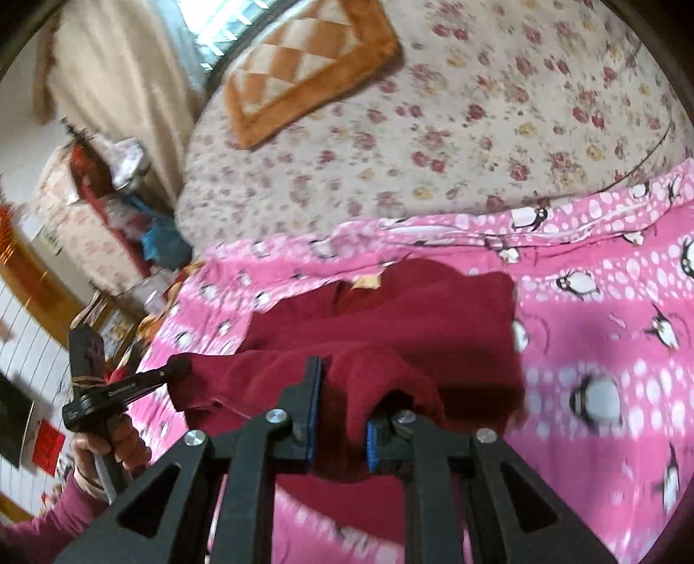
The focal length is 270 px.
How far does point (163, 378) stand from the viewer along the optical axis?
25.8 cm

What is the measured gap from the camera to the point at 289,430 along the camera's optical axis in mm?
76

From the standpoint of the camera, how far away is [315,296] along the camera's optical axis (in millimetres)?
437

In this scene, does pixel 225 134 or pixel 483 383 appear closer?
pixel 483 383

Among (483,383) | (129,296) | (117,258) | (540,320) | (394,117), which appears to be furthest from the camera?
(129,296)

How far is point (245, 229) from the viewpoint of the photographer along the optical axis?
2.073 ft

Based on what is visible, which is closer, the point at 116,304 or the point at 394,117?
the point at 394,117

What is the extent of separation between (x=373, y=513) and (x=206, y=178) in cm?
80.6

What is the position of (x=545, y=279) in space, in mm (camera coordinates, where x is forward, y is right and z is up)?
(231, 238, 20)

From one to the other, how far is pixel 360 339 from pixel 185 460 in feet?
0.803

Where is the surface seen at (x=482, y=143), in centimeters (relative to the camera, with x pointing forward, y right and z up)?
(26.7, 19.4, 20.1)

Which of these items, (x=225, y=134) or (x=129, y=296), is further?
(x=129, y=296)

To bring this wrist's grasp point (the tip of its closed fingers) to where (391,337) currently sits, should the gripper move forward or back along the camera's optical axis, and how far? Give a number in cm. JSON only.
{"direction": "forward", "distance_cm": 13.6}

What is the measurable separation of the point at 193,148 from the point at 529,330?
0.864 meters

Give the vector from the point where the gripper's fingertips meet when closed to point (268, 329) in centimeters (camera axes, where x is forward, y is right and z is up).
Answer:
(26.7, -10.3, -1.4)

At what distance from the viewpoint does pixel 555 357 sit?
165 millimetres

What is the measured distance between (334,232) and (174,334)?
0.488 m

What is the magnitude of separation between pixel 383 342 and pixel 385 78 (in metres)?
0.379

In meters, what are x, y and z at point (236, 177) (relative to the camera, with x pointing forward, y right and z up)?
(0.584, -0.246, 0.298)

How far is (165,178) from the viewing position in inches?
31.54

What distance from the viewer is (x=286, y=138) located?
0.442 metres

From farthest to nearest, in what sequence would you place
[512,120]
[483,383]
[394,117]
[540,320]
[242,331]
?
[242,331]
[394,117]
[512,120]
[540,320]
[483,383]

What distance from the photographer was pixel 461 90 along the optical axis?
10.01 inches

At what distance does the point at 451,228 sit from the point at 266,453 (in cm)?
32.3

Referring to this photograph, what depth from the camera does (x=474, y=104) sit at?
25.6 cm

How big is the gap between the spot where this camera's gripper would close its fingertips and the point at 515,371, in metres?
0.148

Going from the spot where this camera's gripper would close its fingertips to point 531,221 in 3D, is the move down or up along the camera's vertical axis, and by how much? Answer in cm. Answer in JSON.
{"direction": "up", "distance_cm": 12.7}
